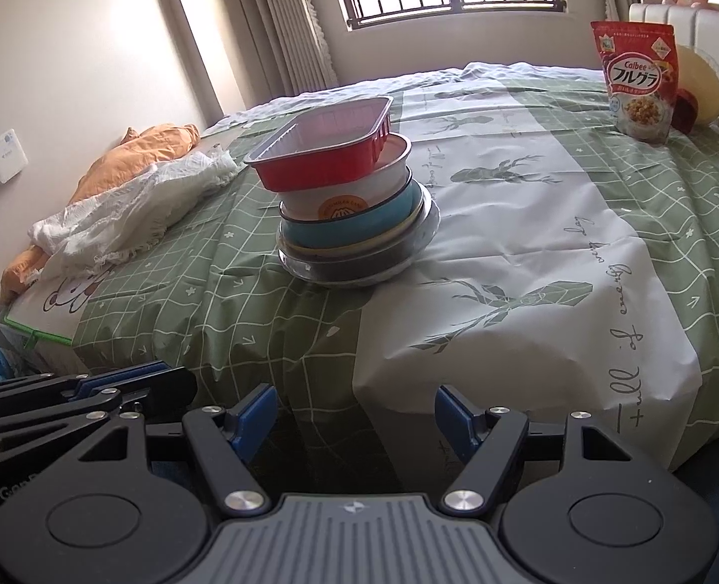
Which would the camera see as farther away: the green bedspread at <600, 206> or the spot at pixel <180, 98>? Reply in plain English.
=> Of the green bedspread at <600, 206> and the spot at pixel <180, 98>, the one sitting further away is the spot at pixel <180, 98>.
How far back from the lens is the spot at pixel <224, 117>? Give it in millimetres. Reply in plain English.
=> In this image, the depth of the spot at pixel <224, 117> is roughly 1759 mm.
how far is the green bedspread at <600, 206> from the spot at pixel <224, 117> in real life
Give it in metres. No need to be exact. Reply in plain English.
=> The distance separating the spot at pixel <224, 117> and the green bedspread at <600, 206> is roughly 1.90 m.
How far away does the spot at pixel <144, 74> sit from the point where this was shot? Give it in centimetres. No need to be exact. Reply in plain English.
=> The spot at pixel <144, 74> has a depth from the camera of 129 cm.
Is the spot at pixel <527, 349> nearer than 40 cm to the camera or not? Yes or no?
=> yes
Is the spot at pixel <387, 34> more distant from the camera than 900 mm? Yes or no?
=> yes
